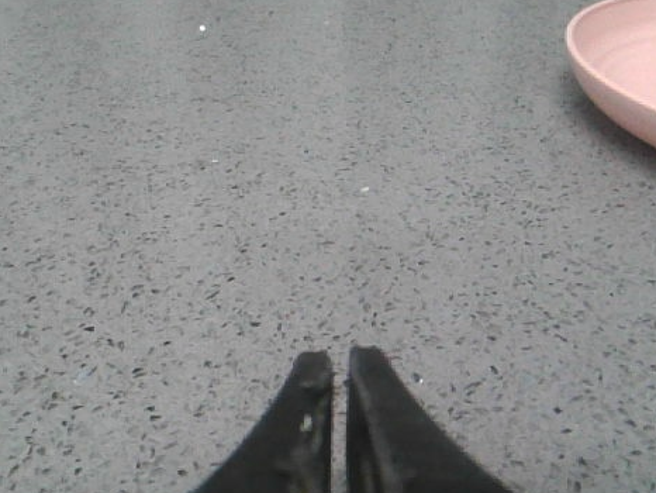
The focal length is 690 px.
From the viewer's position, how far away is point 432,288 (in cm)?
21.1

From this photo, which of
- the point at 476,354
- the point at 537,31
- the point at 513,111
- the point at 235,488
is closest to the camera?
the point at 235,488

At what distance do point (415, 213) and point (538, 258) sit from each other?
45 millimetres

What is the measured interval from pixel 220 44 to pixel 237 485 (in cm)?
35.3

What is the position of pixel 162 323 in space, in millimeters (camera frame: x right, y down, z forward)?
(-47, 22, 199)

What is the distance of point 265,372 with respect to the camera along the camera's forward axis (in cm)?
18.3

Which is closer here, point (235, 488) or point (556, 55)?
point (235, 488)

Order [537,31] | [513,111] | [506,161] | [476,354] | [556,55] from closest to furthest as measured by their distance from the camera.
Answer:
1. [476,354]
2. [506,161]
3. [513,111]
4. [556,55]
5. [537,31]

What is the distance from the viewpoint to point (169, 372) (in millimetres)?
183

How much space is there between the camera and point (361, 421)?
8.9cm

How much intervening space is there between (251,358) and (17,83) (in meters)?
0.233

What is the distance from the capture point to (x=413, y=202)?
25.1 cm

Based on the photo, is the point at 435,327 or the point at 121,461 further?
the point at 435,327

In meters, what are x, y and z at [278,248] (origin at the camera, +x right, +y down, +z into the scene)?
(-0.016, 0.001, 0.228)

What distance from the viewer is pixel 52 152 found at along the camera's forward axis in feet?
0.932

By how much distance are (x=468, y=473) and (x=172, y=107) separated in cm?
27.4

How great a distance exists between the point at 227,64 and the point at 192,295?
7.60 inches

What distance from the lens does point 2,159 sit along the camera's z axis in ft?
0.914

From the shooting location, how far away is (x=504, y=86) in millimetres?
339

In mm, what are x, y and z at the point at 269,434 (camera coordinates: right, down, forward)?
(-7, 22, 83)

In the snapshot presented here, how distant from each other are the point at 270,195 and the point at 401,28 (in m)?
0.203

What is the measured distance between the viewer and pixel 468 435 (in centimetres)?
16.6

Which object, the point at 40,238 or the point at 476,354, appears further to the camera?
the point at 40,238
